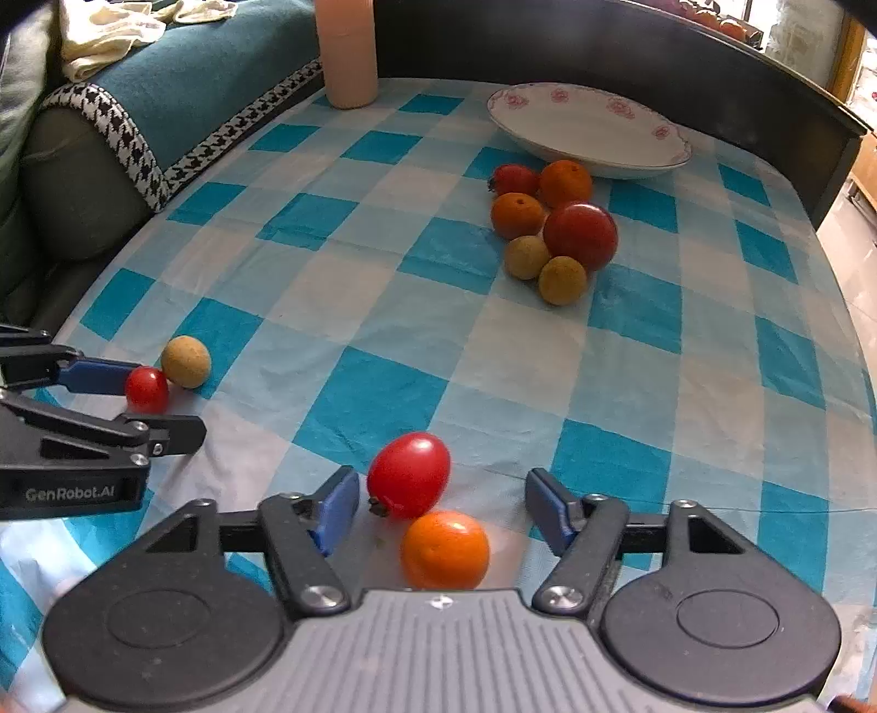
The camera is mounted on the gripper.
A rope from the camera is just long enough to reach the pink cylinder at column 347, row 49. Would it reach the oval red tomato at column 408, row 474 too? yes
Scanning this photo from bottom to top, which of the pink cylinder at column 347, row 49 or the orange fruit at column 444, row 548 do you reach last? the pink cylinder
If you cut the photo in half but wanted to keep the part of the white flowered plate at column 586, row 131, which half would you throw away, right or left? left
